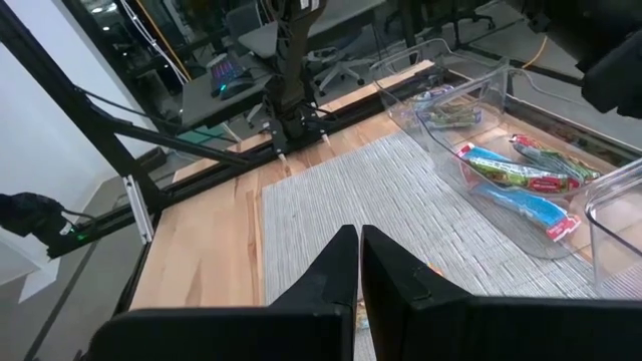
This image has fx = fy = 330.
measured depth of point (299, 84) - 25 inches
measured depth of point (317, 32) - 40 inches
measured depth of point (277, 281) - 18 inches
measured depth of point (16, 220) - 26 inches
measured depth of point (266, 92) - 25 inches
